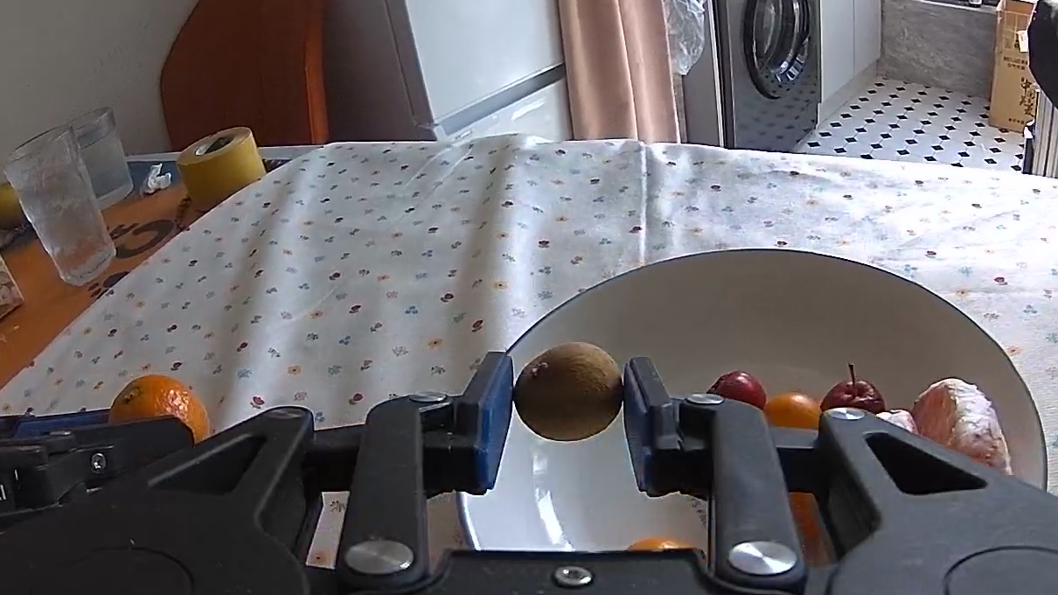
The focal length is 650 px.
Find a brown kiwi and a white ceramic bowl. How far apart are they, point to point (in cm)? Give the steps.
Brown kiwi: at (569, 387), depth ≈ 12.4 cm
White ceramic bowl: at (778, 316), depth ≈ 27.6 cm
Difference in the image plane ≈ 9.2 cm
Depth difference = 27.6 - 12.4 = 15.2 cm
Total distance = sqrt(difference in the image plane^2 + depth difference^2) = sqrt(9.2^2 + 15.2^2) = 17.8 cm
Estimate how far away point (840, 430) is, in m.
0.083
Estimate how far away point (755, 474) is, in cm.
7.3
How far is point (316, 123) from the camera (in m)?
1.043
